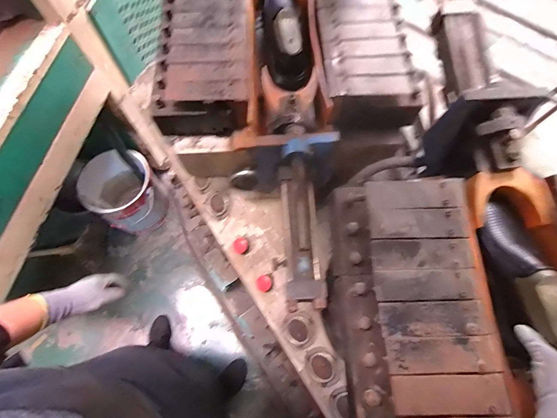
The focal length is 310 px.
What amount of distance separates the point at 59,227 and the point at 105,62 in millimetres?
914

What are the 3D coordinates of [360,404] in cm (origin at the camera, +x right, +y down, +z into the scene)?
(11.9, 28.4, 45.3)

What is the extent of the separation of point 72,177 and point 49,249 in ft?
1.430

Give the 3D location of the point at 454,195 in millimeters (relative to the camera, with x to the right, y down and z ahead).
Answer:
(291, -23, 515)

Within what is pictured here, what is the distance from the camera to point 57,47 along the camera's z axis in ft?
2.818

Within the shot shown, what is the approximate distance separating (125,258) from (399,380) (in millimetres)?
1502

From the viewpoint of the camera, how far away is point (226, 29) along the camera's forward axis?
2.252ft

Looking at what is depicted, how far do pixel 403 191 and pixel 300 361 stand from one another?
504 millimetres

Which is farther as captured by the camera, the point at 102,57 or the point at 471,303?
the point at 102,57

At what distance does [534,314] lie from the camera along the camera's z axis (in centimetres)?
47.2

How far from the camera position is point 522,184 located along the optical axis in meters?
0.531

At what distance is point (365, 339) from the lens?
1.593 feet

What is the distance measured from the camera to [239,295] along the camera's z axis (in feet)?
4.876

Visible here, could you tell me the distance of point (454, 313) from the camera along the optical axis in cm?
46.5

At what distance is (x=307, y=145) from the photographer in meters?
0.521

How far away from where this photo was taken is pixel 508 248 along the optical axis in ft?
1.675

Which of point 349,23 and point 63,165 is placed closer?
point 349,23

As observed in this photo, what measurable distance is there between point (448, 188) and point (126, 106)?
118.6 centimetres

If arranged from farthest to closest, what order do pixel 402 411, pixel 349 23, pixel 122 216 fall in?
pixel 122 216 → pixel 349 23 → pixel 402 411

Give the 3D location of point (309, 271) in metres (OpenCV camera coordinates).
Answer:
(0.052, 0.104, 0.520)

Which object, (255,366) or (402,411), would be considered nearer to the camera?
(402,411)

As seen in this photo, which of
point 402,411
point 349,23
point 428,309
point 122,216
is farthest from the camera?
point 122,216

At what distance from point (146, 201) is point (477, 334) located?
130.4cm
